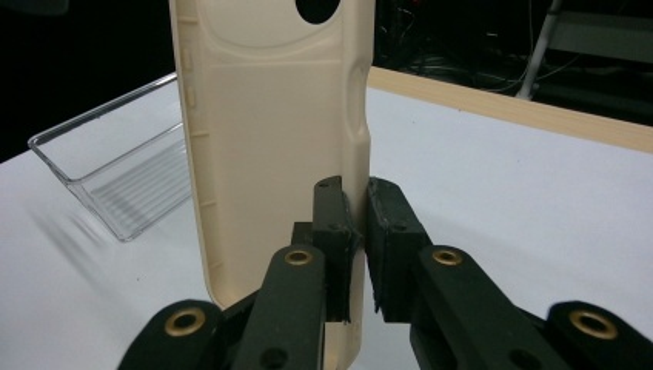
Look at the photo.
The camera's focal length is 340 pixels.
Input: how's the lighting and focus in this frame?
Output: Dim and slightly soft, but usable.
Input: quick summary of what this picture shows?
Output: A black two-finger gripper holds a cream-coloured plastic shell upright over a white tabletop, with a clear ribbed tray behind it on the left.
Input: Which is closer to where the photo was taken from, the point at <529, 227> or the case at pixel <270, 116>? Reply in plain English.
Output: Should be the case at pixel <270, 116>.
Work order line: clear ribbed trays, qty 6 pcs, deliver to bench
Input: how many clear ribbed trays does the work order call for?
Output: The work order calls for 6 pcs.
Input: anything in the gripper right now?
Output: Yes, it's gripping a cream plastic shell by its edge.
